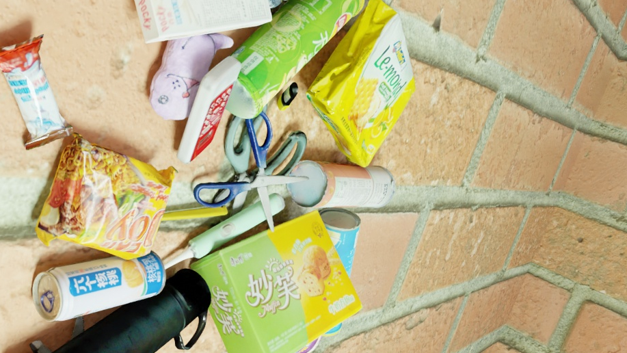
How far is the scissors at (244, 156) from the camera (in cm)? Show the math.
Opposite edges: (264, 120), (211, 199)
Actual size parallel to the image plane ≈ 12.5 cm
Size in pixels = √((264 − 211)² + (199 − 120)²) = 95 px
Focal length ≈ 630 px
Depth = focal length × actual size / size in pixels = 630 × 12.5 / 95 = 82.9 cm
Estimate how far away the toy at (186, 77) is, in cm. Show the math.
Opposite edges: (218, 33), (163, 119)
Actual size parallel to the image plane ≈ 10.5 cm
Size in pixels = √((218 − 163)² + (119 − 33)²) = 102 px
Depth = focal length × actual size / size in pixels = 630 × 10.5 / 102 = 64.9 cm
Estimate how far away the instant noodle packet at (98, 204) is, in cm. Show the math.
Opposite edges: (51, 185), (160, 223)
Actual size parallel to the image plane ≈ 11.5 cm
Size in pixels = √((160 − 51)² + (223 − 185)²) = 115 px
Depth = focal length × actual size / size in pixels = 630 × 11.5 / 115 = 63.0 cm
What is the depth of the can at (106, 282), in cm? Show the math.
Opposite edges: (32, 298), (165, 272)
Actual size parallel to the image plane ≈ 14.2 cm
Size in pixels = √((165 − 32)² + (298 − 272)²) = 136 px
Depth = focal length × actual size / size in pixels = 630 × 14.2 / 136 = 65.8 cm
